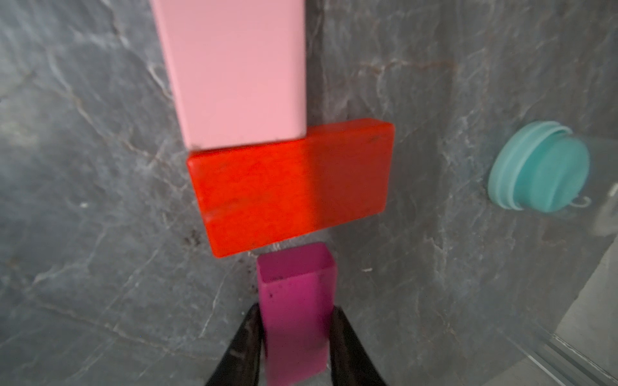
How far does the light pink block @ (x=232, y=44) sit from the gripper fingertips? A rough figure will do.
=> I estimate 0.10 metres.
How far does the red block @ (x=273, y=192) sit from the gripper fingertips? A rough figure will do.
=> I estimate 0.06 metres.
